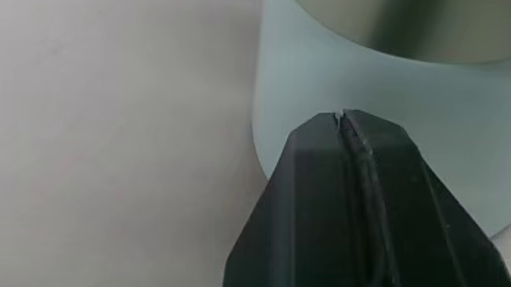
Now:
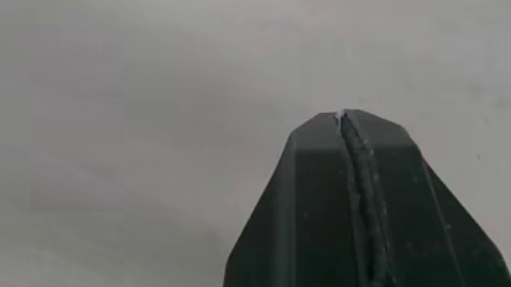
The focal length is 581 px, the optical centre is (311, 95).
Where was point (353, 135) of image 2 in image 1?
on the gripper
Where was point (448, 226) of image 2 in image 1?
on the gripper
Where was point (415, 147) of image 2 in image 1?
on the gripper
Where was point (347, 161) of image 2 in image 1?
on the gripper
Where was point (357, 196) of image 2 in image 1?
on the gripper
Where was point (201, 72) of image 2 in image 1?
out of view
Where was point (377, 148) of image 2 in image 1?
on the gripper
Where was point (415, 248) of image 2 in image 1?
on the gripper
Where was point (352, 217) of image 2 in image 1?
on the gripper
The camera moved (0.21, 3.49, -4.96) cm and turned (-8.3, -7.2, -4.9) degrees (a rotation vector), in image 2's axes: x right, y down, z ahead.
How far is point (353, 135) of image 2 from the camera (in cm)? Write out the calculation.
Match in image 1: it moves with the camera, so can't triangulate
Estimated depth ≈ 7.9 cm
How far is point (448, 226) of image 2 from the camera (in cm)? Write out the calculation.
Match in image 1: it moves with the camera, so can't triangulate
Estimated depth ≈ 6.6 cm
